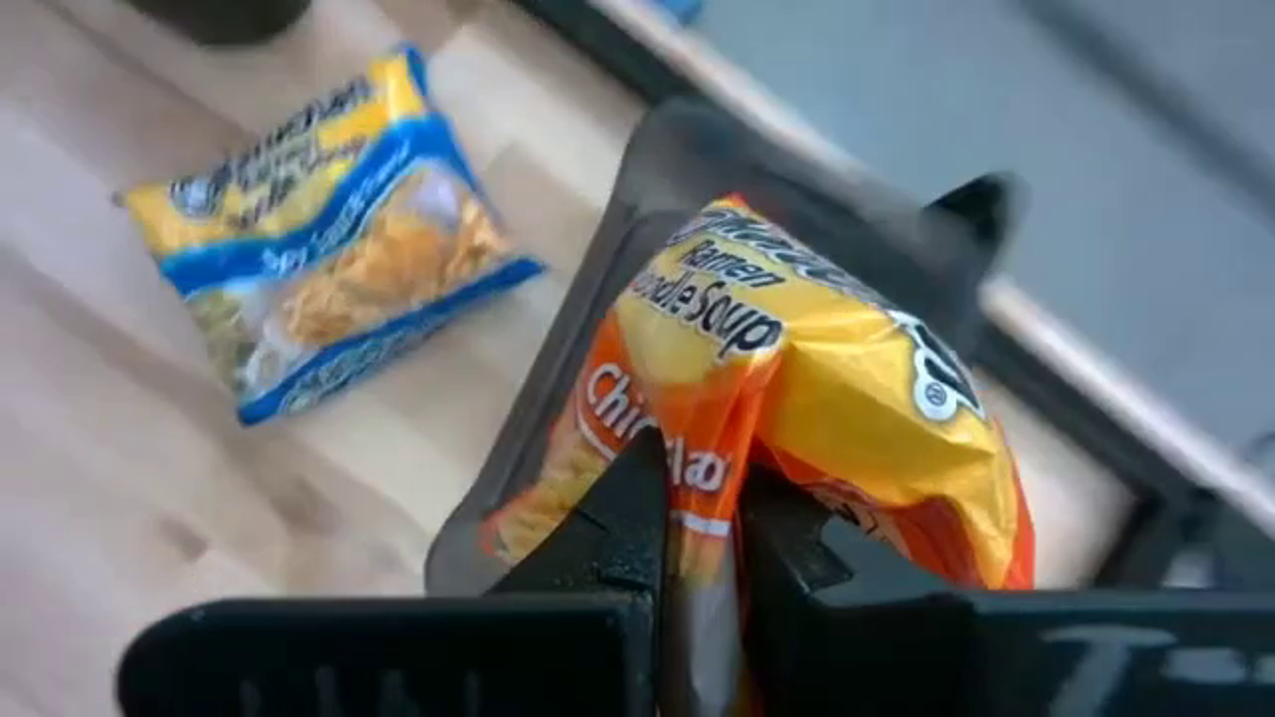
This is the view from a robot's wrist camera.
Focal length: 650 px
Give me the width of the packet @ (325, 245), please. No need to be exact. 126mm
